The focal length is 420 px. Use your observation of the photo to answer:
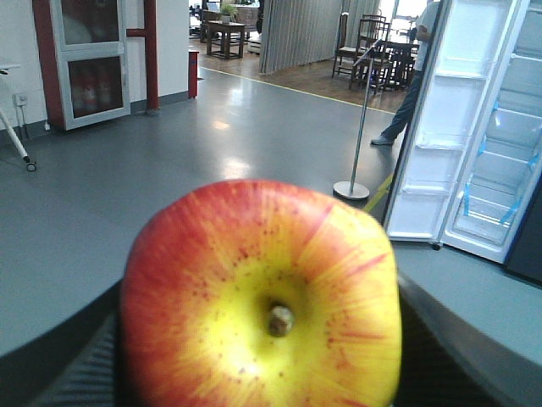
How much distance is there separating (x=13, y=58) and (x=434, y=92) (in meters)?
2.960

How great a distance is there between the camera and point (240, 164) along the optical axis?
3475mm

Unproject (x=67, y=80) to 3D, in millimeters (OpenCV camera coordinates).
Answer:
(-1612, -876, 3384)

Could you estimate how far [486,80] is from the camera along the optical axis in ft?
6.921

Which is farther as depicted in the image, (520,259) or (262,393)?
(520,259)

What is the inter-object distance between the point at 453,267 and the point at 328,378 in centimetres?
261.1

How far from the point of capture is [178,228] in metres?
0.094

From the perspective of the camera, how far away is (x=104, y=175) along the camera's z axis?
3.042 m

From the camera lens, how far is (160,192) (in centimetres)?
289.9

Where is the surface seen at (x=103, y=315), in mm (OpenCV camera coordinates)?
(-36, 27, 91)

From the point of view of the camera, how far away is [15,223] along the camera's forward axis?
2389 mm

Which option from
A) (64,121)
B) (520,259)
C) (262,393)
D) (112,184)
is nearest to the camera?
(262,393)

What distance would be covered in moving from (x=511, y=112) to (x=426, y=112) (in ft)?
2.492

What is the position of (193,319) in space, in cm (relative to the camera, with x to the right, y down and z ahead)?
(-1.6, 2.8, 9.0)

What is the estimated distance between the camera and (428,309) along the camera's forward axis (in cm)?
9.4

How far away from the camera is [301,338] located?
0.093 metres

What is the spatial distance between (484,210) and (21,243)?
102.50 inches

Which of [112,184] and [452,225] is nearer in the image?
[452,225]

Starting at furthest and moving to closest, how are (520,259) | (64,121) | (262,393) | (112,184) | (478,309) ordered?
1. (64,121)
2. (112,184)
3. (520,259)
4. (478,309)
5. (262,393)

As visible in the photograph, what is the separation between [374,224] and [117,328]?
64mm

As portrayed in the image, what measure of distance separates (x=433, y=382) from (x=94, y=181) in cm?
312.6

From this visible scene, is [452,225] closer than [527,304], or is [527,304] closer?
[527,304]

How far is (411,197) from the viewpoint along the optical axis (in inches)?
95.00
